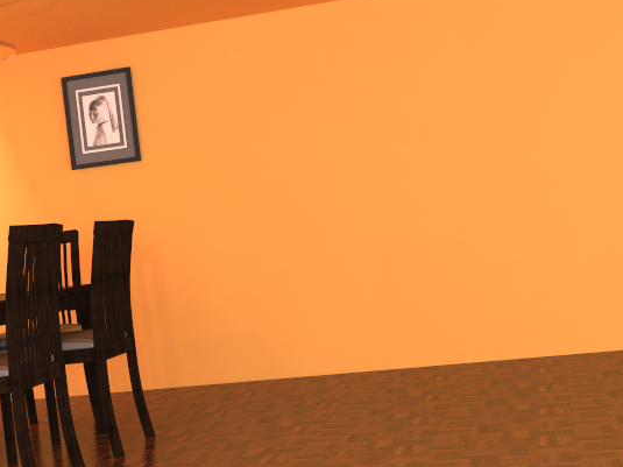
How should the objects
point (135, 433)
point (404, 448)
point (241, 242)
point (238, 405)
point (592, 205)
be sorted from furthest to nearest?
1. point (241, 242)
2. point (592, 205)
3. point (238, 405)
4. point (135, 433)
5. point (404, 448)

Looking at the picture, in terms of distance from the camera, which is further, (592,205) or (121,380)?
(121,380)

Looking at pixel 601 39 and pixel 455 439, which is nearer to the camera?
pixel 455 439

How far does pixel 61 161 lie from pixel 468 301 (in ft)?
6.86

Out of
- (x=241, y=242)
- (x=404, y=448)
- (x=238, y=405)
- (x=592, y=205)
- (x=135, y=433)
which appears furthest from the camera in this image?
(x=241, y=242)

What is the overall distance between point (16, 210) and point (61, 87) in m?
0.65

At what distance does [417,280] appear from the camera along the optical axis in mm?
4713

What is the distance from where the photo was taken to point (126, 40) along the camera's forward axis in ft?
16.3

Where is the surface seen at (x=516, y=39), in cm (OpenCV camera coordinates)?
(91, -86, 458)

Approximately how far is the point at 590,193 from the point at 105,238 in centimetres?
218

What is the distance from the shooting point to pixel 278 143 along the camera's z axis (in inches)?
190

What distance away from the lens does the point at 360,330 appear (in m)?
4.78

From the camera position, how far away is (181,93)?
4.93 meters

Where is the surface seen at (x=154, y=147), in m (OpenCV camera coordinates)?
(-0.76, -0.42, 4.96)

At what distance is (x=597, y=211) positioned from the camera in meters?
4.53

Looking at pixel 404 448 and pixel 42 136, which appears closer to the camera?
pixel 404 448

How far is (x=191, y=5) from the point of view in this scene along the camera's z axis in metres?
4.49

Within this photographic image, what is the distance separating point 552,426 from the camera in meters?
3.18

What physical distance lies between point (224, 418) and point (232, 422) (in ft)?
0.34

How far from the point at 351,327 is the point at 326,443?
149cm

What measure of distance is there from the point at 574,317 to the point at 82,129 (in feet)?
8.15

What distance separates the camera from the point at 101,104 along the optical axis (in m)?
5.00

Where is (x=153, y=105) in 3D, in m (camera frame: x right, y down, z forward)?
(-0.76, -0.62, 4.96)
